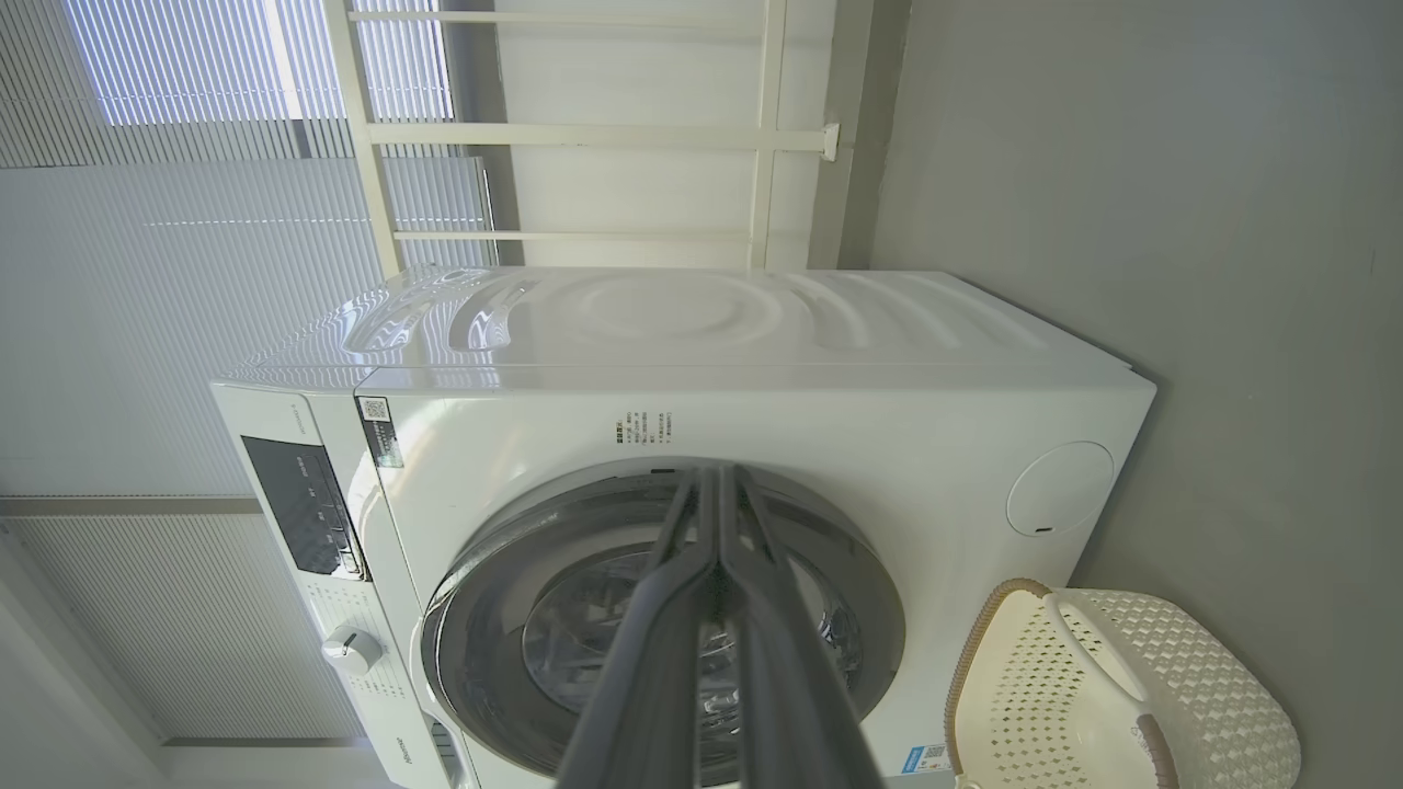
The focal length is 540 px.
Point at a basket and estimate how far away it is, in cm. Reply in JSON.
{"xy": [1098, 653], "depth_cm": 40.0}
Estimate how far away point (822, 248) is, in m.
1.16
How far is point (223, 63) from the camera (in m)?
1.04
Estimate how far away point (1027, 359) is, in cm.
49.1
